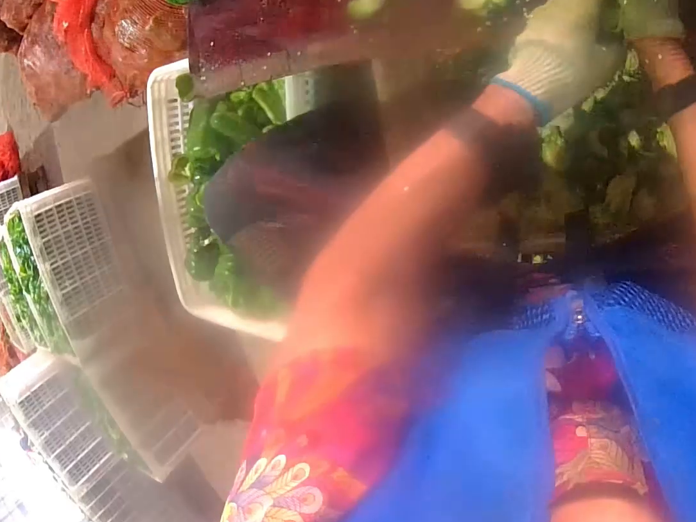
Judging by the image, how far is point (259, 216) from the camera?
37.8cm

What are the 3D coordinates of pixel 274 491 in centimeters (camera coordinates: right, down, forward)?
(-4.1, 11.6, 17.4)

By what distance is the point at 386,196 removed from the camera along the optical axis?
0.280 metres

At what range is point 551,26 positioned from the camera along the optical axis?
24.4 centimetres

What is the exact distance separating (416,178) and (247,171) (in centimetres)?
18.1

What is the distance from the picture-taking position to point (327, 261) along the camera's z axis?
0.285 metres

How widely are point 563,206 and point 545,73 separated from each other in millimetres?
247

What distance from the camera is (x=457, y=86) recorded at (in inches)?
14.37

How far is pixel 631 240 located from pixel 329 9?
0.475m

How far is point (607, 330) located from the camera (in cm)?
18.0

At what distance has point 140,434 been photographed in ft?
3.451

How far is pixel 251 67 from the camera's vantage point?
1.466 feet

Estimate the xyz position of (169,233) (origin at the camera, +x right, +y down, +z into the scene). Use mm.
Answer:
(-372, -58, 761)

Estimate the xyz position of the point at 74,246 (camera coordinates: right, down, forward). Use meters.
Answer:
(-0.798, -0.044, 0.946)

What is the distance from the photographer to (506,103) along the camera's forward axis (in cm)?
25.9

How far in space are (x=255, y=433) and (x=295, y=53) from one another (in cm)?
40.0
